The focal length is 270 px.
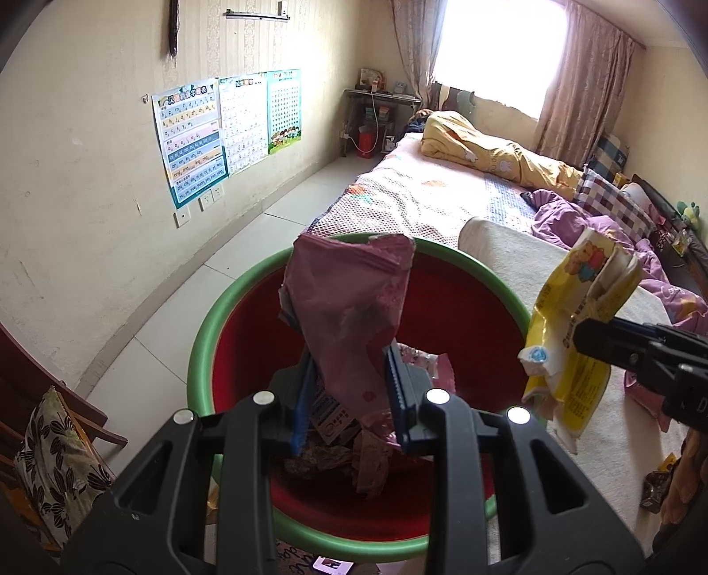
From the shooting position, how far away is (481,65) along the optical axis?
1.774 metres

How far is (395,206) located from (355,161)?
5.671ft

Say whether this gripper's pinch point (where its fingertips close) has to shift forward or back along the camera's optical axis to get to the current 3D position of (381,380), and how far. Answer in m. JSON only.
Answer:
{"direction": "back", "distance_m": 0.028}

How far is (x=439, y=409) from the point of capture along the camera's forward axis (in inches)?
2.70

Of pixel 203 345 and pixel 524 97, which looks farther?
pixel 524 97

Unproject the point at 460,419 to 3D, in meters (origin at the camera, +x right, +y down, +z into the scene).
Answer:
(0.030, 0.039, 0.063)

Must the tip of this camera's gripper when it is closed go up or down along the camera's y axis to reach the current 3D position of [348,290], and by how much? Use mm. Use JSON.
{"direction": "up", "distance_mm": 30}

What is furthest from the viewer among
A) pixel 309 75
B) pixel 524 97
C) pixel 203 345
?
pixel 524 97

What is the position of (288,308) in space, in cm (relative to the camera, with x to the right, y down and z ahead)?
(-2.4, 1.2, 10.2)

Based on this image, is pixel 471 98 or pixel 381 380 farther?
pixel 471 98

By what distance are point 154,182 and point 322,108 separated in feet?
5.109

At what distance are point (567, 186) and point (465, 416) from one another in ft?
6.299

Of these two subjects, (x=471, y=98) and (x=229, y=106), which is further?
(x=471, y=98)

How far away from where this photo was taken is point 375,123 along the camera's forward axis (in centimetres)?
242.1

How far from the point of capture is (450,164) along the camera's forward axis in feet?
4.799

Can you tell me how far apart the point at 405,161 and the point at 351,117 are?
1433mm

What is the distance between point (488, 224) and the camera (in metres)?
0.384

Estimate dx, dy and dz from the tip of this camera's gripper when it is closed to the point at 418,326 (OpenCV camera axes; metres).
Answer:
(0.065, 0.013, 0.128)

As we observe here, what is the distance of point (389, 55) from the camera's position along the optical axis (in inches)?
80.40

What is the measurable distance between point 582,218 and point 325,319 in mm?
1420

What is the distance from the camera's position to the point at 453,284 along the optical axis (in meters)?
0.228

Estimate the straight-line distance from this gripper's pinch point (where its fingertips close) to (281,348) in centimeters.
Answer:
11.9

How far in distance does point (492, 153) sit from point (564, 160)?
139.4 centimetres

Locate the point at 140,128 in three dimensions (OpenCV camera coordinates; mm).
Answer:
(-844, -593, 710)

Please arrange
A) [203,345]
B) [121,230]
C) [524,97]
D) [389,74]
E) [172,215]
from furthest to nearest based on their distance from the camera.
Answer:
[389,74], [524,97], [172,215], [121,230], [203,345]

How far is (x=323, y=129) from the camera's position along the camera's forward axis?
6.890 feet

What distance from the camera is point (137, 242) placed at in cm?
92.3
